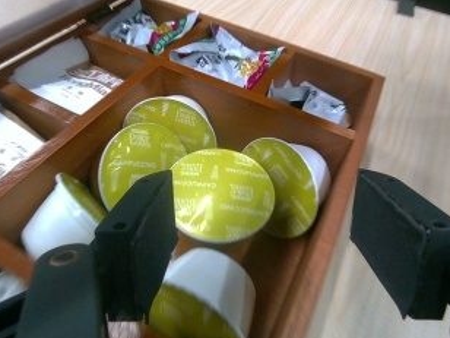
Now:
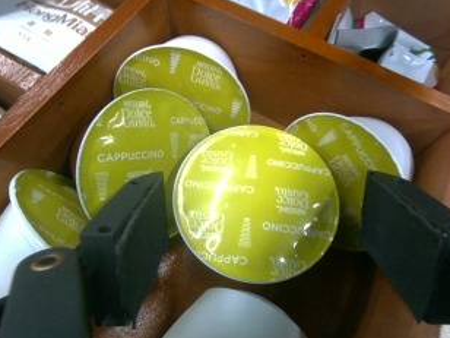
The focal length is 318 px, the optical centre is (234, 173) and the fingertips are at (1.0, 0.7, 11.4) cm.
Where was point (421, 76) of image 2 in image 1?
[336, 120]
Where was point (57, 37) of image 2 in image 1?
[86, 95]
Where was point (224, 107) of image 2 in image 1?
[198, 139]
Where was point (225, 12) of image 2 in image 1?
[199, 79]
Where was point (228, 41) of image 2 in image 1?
[201, 98]
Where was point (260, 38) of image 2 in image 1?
[222, 95]
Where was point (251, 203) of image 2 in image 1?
[213, 193]
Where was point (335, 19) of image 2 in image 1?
[270, 83]
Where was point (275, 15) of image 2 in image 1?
[235, 82]
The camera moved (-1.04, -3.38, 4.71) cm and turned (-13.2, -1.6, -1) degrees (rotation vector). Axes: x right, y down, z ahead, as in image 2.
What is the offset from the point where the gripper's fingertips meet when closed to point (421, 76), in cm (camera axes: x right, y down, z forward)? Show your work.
In image 1: (336, 120)
Lens distortion: small
With the camera's turn undone = (336, 120) rotated by (13.2, 1.6, 1) degrees = (355, 41)
Parallax in x = 355 - 421 = -66 px
Pixels from centre = 355 - 234 = 121 px
Depth = (focal length * move right - pixels from centre * move ahead) / parallax = (318 * (-1.04) - 121 * 4.71) / (-66) = (-330.72 - 569.91) / (-66) = -900.63 / (-66) = 13.6 cm
Right of the camera = (x - centre x) * depth / focal length = (421 - 234) * 13.6 / 318 = 8.0 cm
Down from the camera = (y - centre y) * depth / focal length = (76 - 173) * 13.6 / 318 = -4.1 cm
From the fingertips = (right, down, depth) - fingertips = (8.0, -4.1, 13.6) - (1.0, 0.7, 11.4) = (7.0, -4.8, 2.2) cm
Between the fingers? no
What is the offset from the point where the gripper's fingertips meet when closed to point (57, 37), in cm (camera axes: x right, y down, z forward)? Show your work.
In image 1: (86, 95)
Lens distortion: small
With the camera's turn undone = (86, 95) rotated by (13.2, 1.6, 1) degrees = (86, 10)
Parallax in x = 86 - 57 = 29 px
Pixels from centre = 86 - 234 = -148 px
Depth = (focal length * move right - pixels from centre * move ahead) / parallax = (318 * (-1.04) - (-148) * 4.71) / 29 = (-330.72 - (-697.08)) / 29 = 366.36 / 29 = 12.6 cm
Right of the camera = (x - centre x) * depth / focal length = (57 - 234) * 12.6 / 318 = -7.0 cm
Down from the camera = (y - centre y) * depth / focal length = (37 - 173) * 12.6 / 318 = -5.4 cm
From the fingertips = (right, down, depth) - fingertips = (-7.0, -5.4, 12.6) - (1.0, 0.7, 11.4) = (-8.0, -6.1, 1.2) cm
Between the fingers? no
